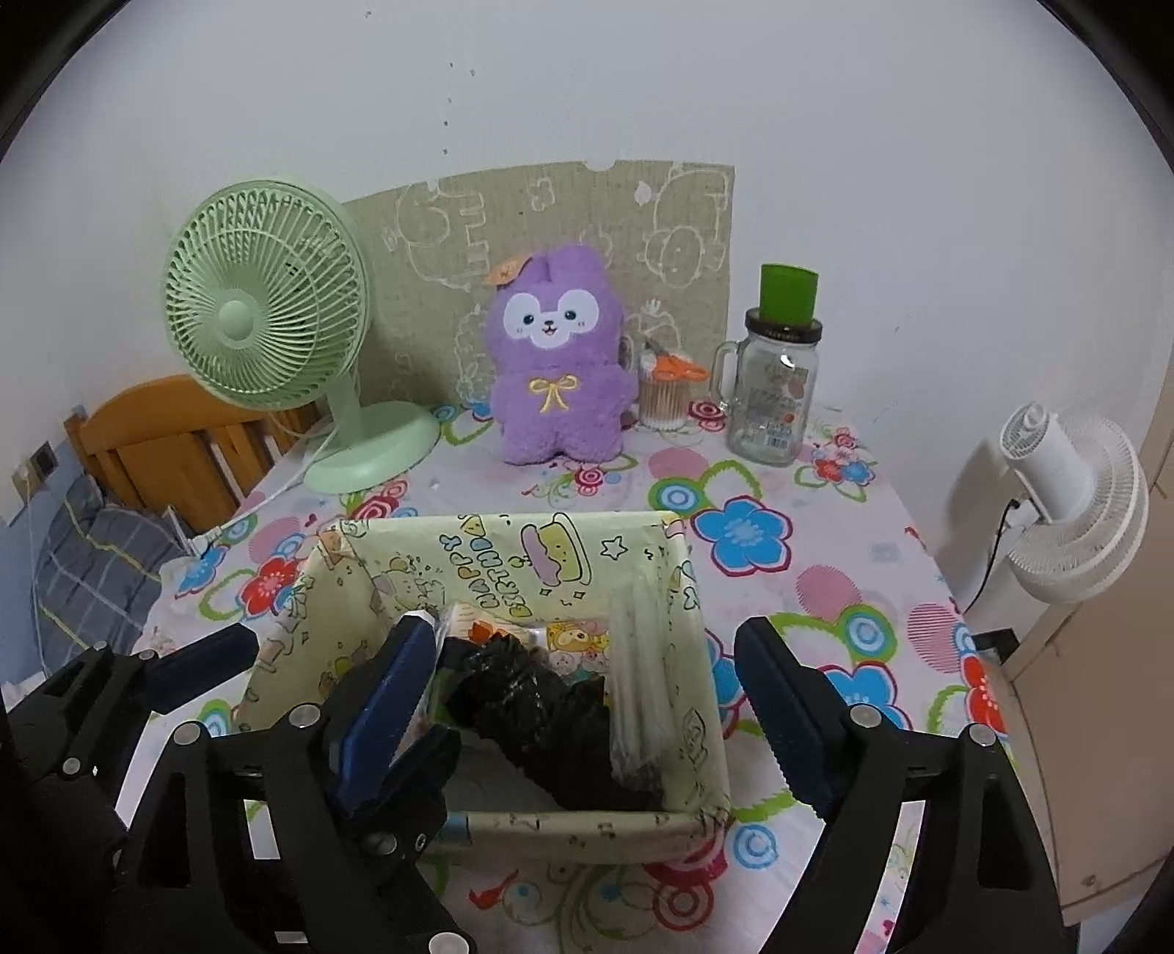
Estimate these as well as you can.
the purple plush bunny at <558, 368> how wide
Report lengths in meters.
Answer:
Something like 0.122 m.
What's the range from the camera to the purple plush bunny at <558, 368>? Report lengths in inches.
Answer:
About 15.4 in from the camera.
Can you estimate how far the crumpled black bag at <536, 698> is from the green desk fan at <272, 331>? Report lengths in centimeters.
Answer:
They're about 32.6 cm apart.
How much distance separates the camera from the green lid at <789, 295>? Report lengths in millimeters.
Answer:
321 mm or so.
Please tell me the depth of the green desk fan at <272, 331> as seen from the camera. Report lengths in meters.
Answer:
0.274 m from the camera.
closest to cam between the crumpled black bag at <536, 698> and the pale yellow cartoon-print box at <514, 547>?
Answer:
The closer one is the crumpled black bag.
